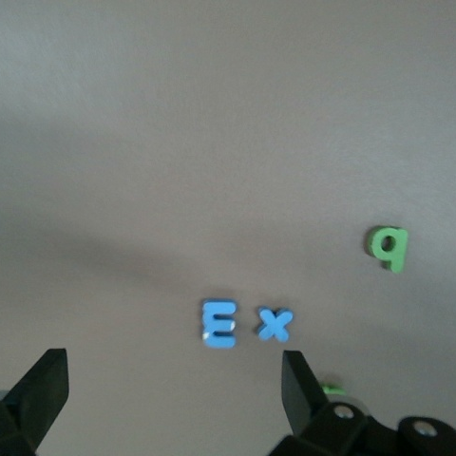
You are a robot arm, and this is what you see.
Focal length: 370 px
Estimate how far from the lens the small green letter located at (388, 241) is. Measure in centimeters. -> 26.3 cm
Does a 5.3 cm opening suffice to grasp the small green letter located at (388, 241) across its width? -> yep
